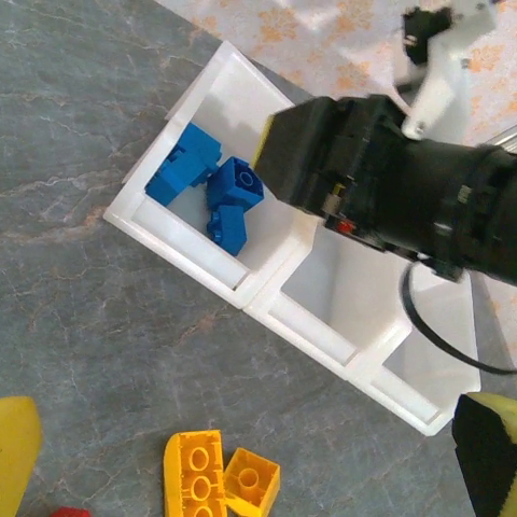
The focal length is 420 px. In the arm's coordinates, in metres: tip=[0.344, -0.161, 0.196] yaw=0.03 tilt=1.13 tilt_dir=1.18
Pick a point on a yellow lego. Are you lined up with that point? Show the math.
Yellow lego: at (194, 465)
Spot straight below the gripper: (19, 463)
Offset right in the picture ≈ 0.096 m
Offset up in the picture ≈ 0.002 m
Picture right, in the arm's axes = (cos(yaw), sin(yaw)) = (cos(0.03), sin(0.03)) = (1.000, 0.030)
Picture up, in the arm's axes = (-sin(yaw), cos(yaw)) = (-0.030, 1.000)
Move = offset right * picture right + offset up * picture up = 0.096 * (1.000, 0.030) + 0.002 * (-0.030, 1.000) = (0.096, 0.005) m
New position = tip + move = (0.344, -0.161) + (0.096, 0.005) = (0.440, -0.156) m
Length of the move = sqrt(0.096^2 + 0.005^2) = 0.096 m
Lined up (within 0.02 m)? 0.096 >= 0.02, so no
